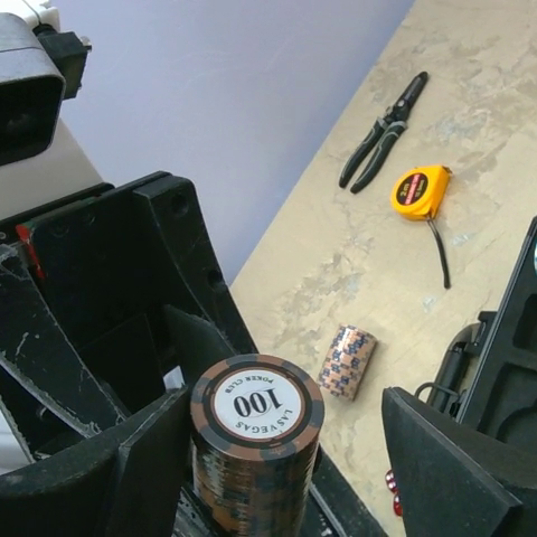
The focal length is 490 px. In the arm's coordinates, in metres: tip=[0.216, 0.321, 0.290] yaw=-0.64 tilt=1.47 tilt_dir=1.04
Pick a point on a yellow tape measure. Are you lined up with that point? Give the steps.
Yellow tape measure: pixel (423, 184)
Where the gripper would land if lowered straight down: (287, 394)
Error right in the picture ≈ -0.043 m (measured in the arm's xy plane; from this camera angle, the point appears right of the landing spot)
Error up in the picture ≈ 0.332 m
Picture right, in the arm's axes = (cos(yaw), sin(yaw)) = (cos(-0.64), sin(-0.64)) = (0.802, -0.597)
Picture up, in the arm's axes = (-sin(yaw), cos(yaw)) = (0.597, 0.802)
Move = error right · picture right + error up · picture up = -0.043 · (0.802, -0.597) + 0.332 · (0.597, 0.802) = (0.164, 0.292) m
Target = tip + move = (0.216, 0.321) + (0.164, 0.292) = (0.380, 0.613) m
Length of the move = √(0.164² + 0.292²) = 0.335 m
Lined up (within 0.02 m)? 0.335 ≥ 0.02, so no
